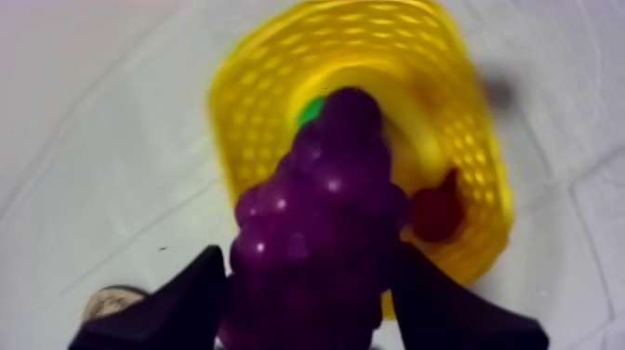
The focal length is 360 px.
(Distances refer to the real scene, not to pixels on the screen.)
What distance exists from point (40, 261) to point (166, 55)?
42.5cm

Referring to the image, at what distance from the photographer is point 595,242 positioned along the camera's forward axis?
0.266m

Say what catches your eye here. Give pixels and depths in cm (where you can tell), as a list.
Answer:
- basket [244, 126]: 27.1 cm
- grapes [325, 195]
- small red fruit [438, 209]: 27.4 cm

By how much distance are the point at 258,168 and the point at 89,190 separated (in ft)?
1.008

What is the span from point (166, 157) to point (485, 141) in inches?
12.86

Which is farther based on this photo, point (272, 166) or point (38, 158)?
point (38, 158)

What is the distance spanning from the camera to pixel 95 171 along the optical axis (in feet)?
1.368

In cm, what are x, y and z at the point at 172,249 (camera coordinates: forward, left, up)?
(38.3, 17.2, -8.3)

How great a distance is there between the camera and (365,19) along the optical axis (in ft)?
0.848

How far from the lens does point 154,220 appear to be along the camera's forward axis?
38.9 cm

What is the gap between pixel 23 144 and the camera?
0.427m

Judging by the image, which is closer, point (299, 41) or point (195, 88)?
point (299, 41)

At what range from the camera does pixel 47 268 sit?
464 mm

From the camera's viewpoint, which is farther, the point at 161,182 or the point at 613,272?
the point at 161,182

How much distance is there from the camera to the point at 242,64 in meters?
0.254

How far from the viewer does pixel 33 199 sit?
0.467m

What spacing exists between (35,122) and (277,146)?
0.404m

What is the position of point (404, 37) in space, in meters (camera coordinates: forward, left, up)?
(0.274, -0.066, 0.113)
